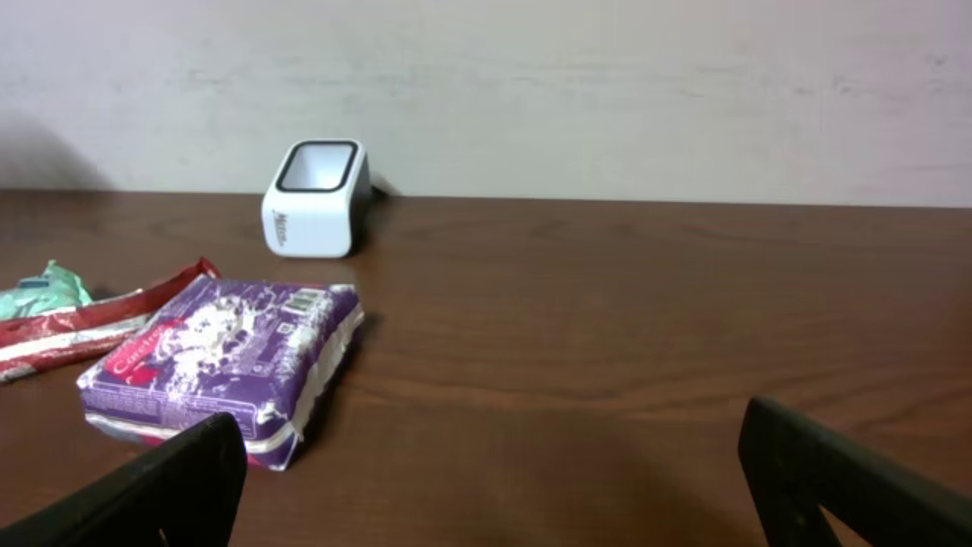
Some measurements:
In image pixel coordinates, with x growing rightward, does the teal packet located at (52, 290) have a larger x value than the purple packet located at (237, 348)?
no
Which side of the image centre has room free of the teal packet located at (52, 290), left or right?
right
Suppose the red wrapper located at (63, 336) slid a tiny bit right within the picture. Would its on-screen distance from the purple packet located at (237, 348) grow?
no
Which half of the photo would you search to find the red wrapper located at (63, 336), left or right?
left
